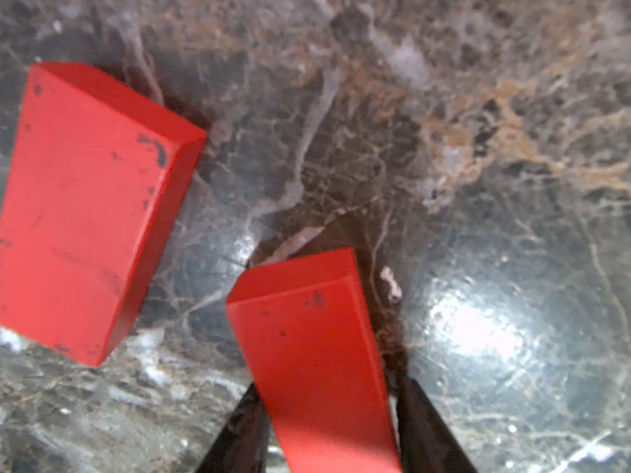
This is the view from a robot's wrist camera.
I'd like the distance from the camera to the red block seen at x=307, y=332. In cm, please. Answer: 7.7 cm.
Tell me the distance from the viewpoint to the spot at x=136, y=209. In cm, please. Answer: 7.0 cm.
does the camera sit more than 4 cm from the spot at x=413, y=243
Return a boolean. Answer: True
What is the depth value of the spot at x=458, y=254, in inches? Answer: 3.2 in.
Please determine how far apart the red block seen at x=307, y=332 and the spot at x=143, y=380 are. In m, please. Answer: 0.063 m.
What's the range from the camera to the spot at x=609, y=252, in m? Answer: 0.078 m.
